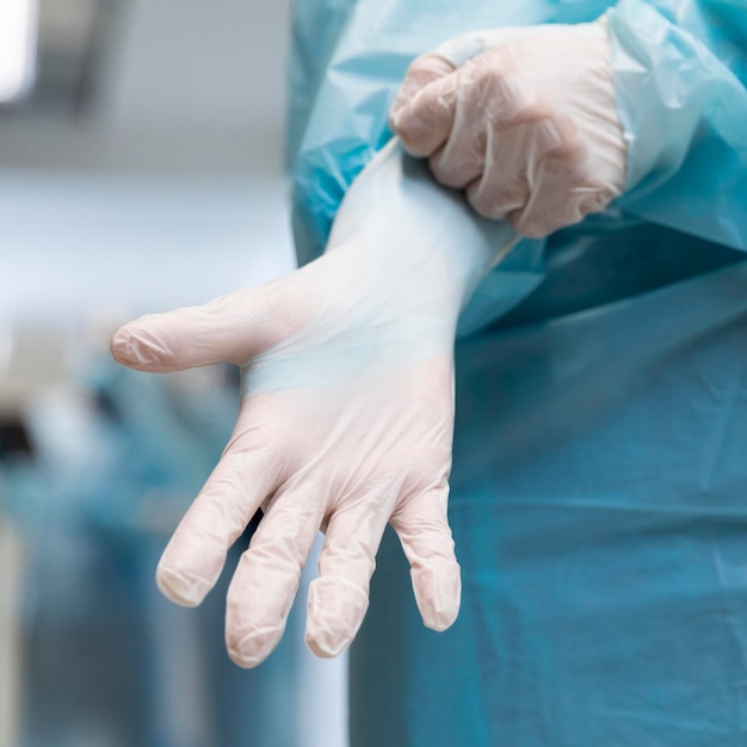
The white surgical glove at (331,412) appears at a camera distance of 63.2 cm.
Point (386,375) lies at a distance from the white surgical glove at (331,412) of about 3.2 cm.
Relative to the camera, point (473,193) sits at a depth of 69.9 cm.
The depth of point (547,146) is 65.0 cm.
